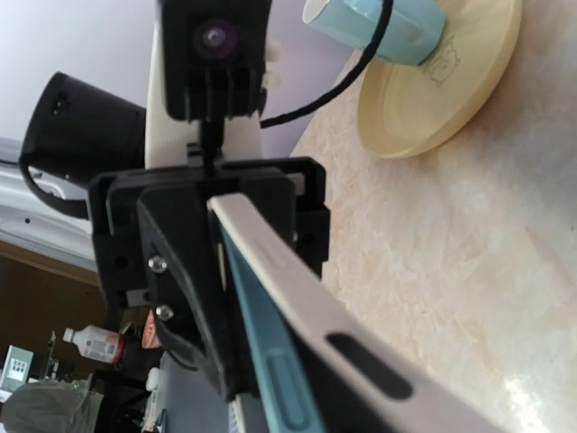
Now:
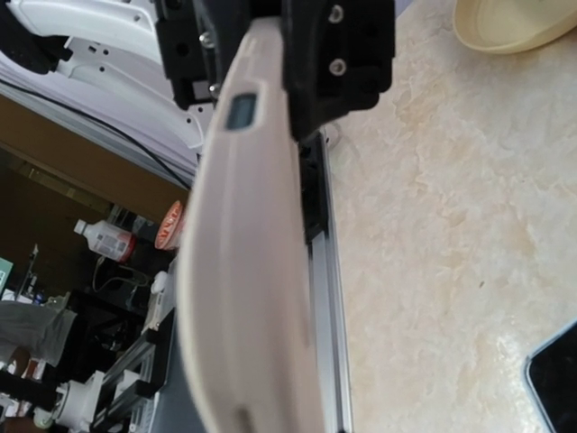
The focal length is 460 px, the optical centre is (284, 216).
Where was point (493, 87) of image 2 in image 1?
[399, 191]
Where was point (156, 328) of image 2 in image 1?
[152, 428]
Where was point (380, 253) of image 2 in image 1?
hidden
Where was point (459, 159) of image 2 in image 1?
[371, 277]
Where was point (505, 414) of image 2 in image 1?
out of view
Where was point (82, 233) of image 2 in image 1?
[71, 340]
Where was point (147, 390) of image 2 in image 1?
out of view
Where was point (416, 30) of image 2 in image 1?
[337, 116]
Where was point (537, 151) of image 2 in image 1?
[436, 276]
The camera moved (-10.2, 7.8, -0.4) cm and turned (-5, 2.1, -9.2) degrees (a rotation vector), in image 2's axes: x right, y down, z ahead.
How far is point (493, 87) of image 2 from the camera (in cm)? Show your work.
Match in image 1: (399, 191)
Lens distortion: too large to triangulate
Depth ≈ 38.8 cm
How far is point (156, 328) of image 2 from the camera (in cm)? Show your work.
Match in image 1: (152, 428)
Lens distortion: too large to triangulate
Depth ≈ 87.7 cm
